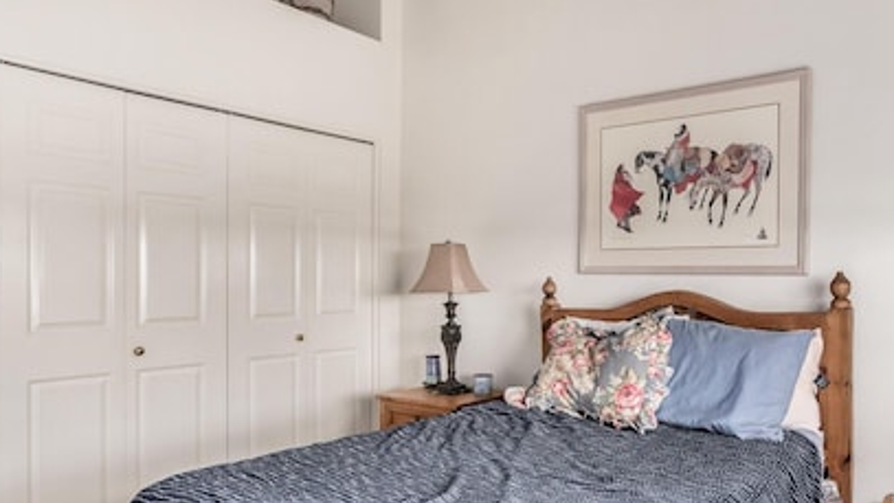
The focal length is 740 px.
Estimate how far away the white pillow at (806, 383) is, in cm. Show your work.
Edge pixels: (817, 328), (814, 438)
Actual size ≈ 39.3 cm
Apparent size = √((817 − 814)² + (438 − 328)²) = 110 px
Depth = focal length × actual size / apparent size = 740 × 39.3 / 110 = 264.4 cm
